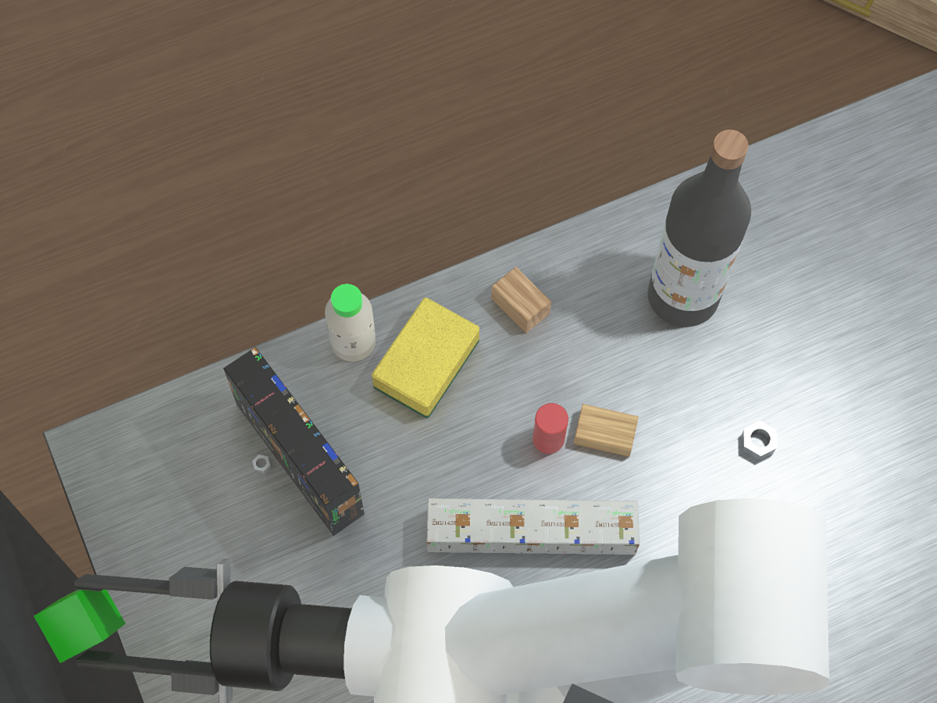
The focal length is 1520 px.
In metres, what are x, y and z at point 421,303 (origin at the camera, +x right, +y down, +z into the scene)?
(-0.048, -0.049, 1.549)

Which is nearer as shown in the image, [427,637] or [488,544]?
[427,637]

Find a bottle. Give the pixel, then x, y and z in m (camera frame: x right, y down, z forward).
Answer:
[350, 323], at (-0.116, -0.027, 1.487)

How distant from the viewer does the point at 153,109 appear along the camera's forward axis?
251.7 centimetres

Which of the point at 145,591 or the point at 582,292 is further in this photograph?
the point at 582,292

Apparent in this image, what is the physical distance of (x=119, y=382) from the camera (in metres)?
2.324

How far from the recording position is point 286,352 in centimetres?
156.3

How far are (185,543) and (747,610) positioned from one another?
26.76 inches

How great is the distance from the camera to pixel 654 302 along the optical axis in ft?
5.148

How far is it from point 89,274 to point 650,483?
3.961 ft

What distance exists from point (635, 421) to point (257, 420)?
37.4 cm

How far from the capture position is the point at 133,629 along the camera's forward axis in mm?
1448

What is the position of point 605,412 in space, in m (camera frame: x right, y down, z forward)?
(0.137, 0.061, 1.517)

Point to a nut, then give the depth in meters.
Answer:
(761, 431), 1.521 meters

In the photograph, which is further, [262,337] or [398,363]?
[262,337]

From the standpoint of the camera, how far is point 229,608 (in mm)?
1189

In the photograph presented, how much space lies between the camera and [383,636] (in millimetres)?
1160

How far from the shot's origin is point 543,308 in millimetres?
1553

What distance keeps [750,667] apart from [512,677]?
205mm
